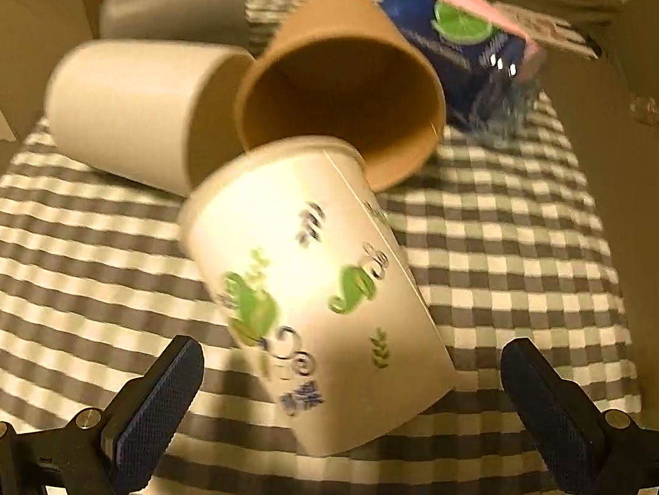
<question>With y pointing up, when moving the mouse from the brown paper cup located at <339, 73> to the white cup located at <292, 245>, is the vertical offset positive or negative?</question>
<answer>Negative.</answer>
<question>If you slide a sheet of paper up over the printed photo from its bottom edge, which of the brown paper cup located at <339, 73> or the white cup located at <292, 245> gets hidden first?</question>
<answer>The white cup.</answer>
